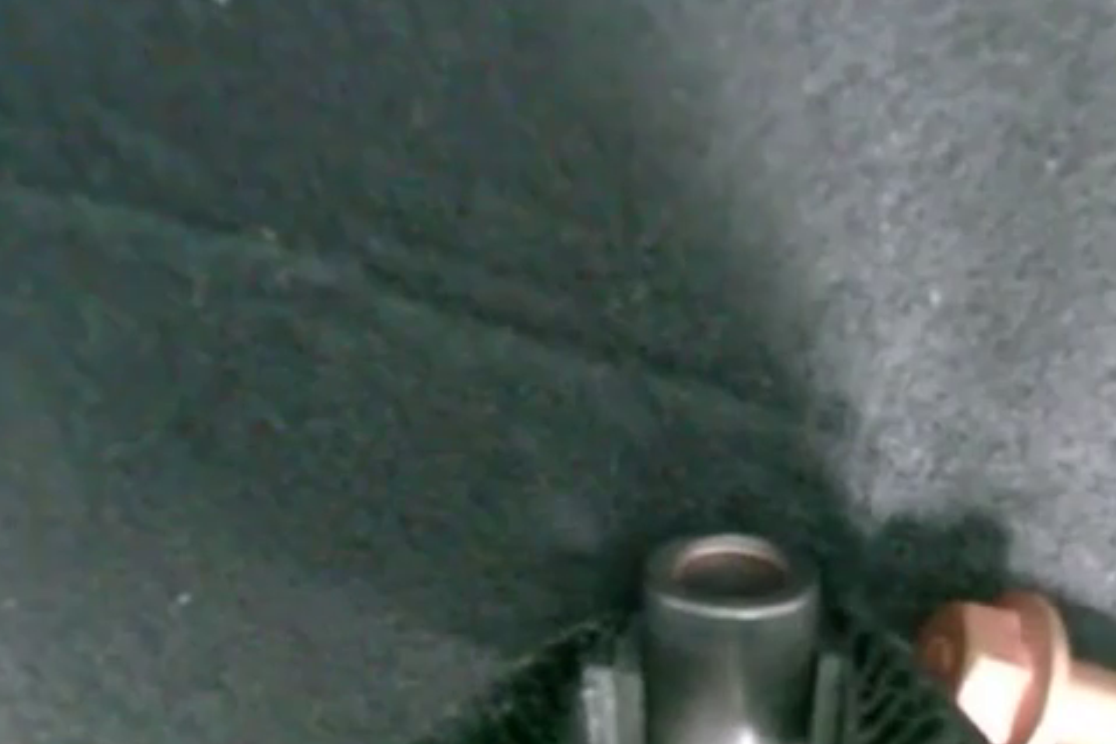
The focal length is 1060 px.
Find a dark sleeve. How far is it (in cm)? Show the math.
Location: (728, 717)
Opposite edges: (644, 710), (814, 704)
Size in pixels = √((814 − 644)² + (710 − 704)²) = 170 px
True size ≈ 2.0 cm
Depth = focal length × true size ÷ size in pixels = 1060 × 2.0 ÷ 170 = 12.5 cm
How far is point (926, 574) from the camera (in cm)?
13.8
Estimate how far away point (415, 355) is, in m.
0.125
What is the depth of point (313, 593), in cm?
14.1
